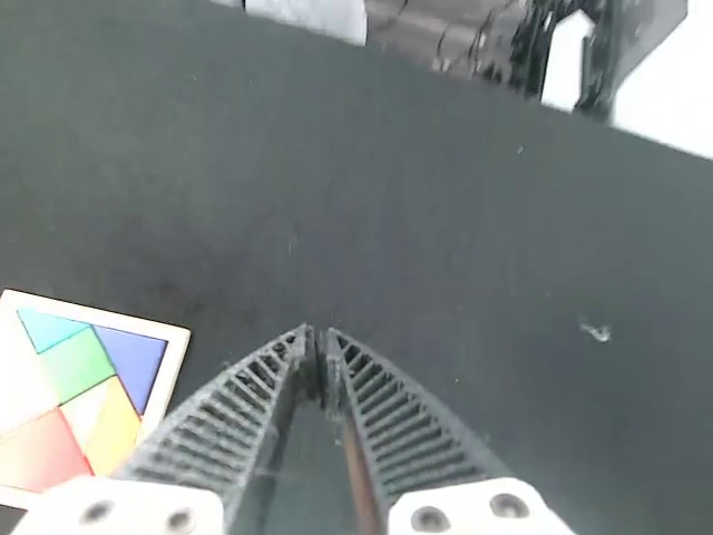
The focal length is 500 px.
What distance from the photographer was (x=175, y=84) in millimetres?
393

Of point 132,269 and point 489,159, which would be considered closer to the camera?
point 132,269

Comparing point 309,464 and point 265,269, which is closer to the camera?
point 309,464

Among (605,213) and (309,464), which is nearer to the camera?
(309,464)

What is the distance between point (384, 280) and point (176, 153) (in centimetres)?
18.1

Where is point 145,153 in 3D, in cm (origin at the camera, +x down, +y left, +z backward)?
(-7.9, 15.1, -37.5)

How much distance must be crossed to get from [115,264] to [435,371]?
23.2 cm

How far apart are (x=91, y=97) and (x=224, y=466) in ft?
1.243

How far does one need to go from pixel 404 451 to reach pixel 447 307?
0.282 m

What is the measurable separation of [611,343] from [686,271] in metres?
0.090

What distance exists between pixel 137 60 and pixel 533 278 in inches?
13.59

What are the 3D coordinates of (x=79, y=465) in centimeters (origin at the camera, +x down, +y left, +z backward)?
(12.5, 16.5, -30.9)

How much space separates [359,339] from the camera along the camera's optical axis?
352 mm

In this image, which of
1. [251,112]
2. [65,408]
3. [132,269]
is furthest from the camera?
[251,112]

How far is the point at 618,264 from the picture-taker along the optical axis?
0.387 meters

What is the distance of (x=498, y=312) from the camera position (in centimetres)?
36.7

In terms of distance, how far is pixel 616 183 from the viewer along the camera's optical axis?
407mm

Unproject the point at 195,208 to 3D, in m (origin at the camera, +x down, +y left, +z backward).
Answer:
(-0.037, 0.112, -0.366)

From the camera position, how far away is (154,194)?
366 mm

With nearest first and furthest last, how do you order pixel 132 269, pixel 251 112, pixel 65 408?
1. pixel 65 408
2. pixel 132 269
3. pixel 251 112

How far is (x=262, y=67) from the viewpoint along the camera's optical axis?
1.325 feet

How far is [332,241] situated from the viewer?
369mm

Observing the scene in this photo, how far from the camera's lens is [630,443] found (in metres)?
0.350
